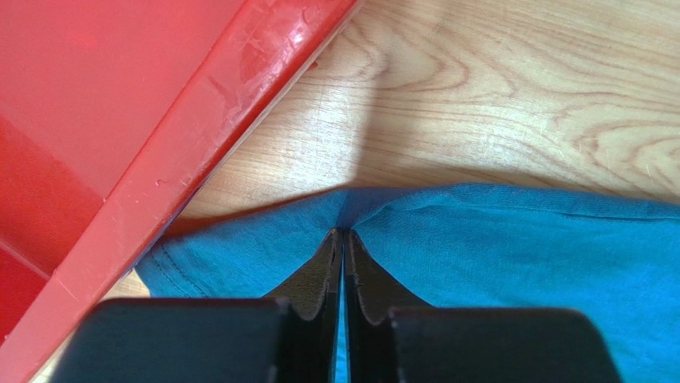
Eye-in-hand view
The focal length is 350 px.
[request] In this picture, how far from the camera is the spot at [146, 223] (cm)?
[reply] 7.8
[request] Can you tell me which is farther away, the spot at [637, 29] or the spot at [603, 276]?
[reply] spot at [603, 276]
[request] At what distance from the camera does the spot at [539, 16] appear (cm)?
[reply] 11.6
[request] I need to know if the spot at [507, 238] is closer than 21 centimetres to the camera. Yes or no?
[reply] Yes.
